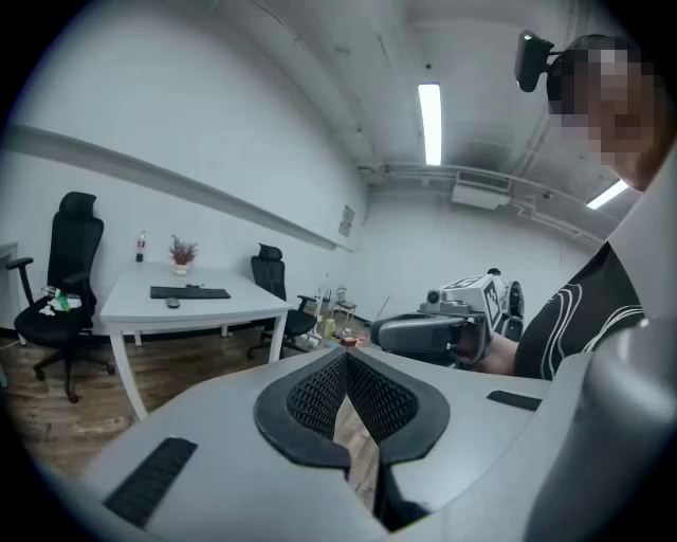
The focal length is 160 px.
**Depth estimate for the surface at column 260, row 215, please. Report lengths in m. No need to be exact.**
approx. 1.7 m

**Check whether the surface at column 399, row 161 lies at a greater depth than the surface at column 381, row 181.**
nope

**The surface at column 340, row 154 — depth, in m? No need to be exact.**
approx. 2.3 m

